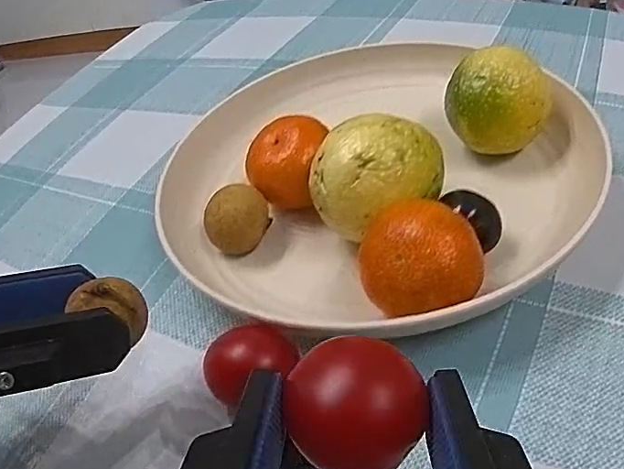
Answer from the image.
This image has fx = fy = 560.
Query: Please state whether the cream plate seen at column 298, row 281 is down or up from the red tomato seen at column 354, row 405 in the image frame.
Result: up
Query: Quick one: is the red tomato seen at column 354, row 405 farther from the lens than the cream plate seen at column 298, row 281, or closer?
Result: closer
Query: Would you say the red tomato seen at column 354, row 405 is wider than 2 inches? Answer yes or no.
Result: no
